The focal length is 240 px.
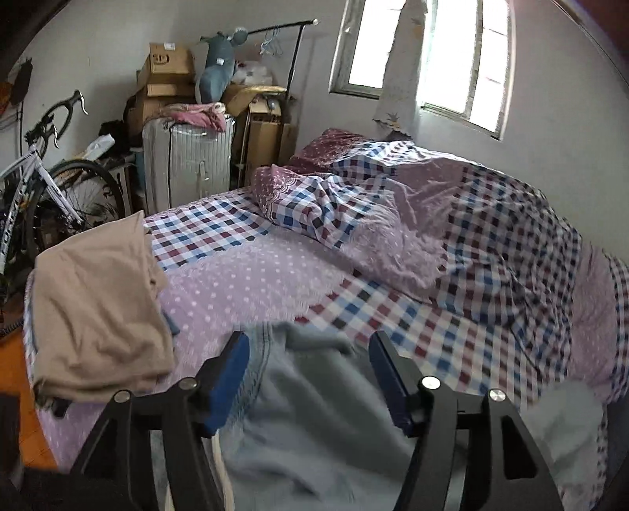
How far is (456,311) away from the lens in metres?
0.479

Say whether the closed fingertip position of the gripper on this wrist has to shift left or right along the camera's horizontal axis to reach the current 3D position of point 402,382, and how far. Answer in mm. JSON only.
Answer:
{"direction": "right", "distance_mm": 33}

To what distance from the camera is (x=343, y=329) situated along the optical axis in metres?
0.402

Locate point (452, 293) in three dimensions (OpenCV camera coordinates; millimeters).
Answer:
(336, 49, 500)

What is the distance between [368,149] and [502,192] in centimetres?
49.6

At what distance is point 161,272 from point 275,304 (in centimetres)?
20.2

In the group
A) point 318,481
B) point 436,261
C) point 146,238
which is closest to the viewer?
point 318,481

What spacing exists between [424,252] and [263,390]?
1.635ft

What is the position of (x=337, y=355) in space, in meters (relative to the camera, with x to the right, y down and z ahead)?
(0.035, 0.107, 0.297)

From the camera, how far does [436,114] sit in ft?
2.888

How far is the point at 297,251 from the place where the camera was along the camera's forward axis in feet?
1.891

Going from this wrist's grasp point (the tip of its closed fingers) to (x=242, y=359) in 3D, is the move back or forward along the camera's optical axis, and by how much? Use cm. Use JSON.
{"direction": "back", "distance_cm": 2.6}

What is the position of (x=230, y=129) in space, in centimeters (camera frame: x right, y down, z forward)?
(-40.4, -72.8, 102.9)

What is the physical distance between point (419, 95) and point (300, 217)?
89.7 centimetres

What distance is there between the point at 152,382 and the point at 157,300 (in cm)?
11.1

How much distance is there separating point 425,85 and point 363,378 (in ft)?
4.278

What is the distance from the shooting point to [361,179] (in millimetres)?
763

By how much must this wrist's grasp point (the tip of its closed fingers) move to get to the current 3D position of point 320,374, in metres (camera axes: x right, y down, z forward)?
(0.012, 0.085, 0.145)

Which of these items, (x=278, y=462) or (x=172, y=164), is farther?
(x=172, y=164)

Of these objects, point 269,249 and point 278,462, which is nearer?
point 278,462

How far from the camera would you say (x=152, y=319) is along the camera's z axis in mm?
259

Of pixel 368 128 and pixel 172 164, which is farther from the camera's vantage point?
pixel 368 128

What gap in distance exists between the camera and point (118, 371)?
0.206m

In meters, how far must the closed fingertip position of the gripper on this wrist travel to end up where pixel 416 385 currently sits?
0.066

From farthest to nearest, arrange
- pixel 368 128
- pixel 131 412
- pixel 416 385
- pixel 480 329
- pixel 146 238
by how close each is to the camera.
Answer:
pixel 368 128 → pixel 480 329 → pixel 146 238 → pixel 416 385 → pixel 131 412

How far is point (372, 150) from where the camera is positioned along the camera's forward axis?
77.4cm

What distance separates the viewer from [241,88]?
3.318 feet
